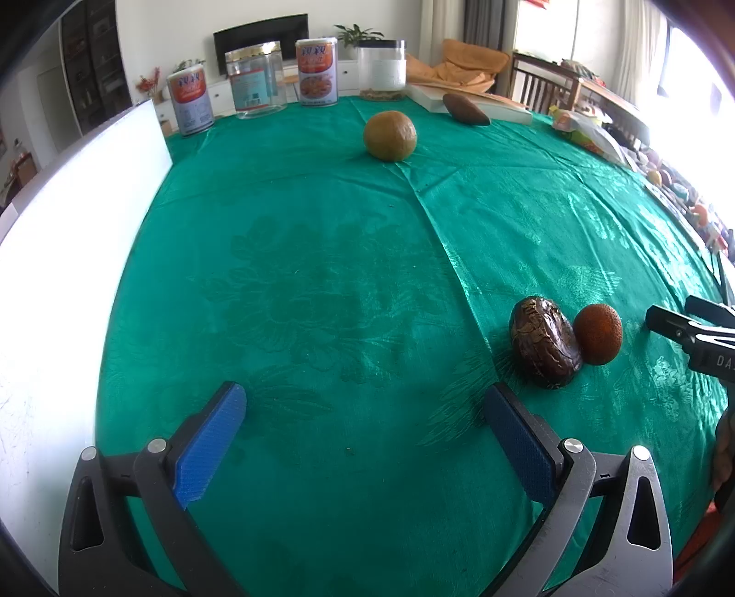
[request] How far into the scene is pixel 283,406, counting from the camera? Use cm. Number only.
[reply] 11.0
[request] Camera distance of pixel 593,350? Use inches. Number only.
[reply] 4.1
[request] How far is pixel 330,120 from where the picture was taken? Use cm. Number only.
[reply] 31.7
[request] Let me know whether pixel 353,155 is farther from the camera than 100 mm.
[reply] Yes.
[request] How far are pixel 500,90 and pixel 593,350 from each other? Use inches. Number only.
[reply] 102.6
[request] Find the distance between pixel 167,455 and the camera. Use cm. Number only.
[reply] 5.8
